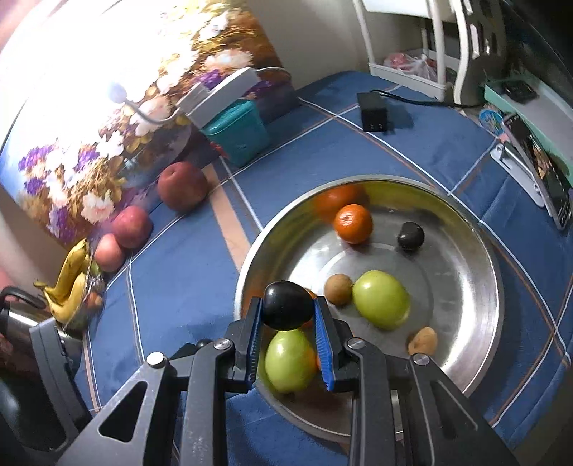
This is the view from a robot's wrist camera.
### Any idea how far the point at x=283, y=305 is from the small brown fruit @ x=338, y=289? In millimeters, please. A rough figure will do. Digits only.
74

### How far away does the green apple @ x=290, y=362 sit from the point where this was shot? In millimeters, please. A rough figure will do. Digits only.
142

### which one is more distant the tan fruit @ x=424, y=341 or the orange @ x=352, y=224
orange

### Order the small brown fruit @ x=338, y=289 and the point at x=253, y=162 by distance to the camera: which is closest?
small brown fruit @ x=338, y=289

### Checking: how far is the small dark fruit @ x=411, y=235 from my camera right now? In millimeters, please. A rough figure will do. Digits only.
174

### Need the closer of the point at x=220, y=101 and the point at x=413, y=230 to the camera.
point at x=413, y=230

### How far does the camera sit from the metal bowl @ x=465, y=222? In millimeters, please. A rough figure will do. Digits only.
147

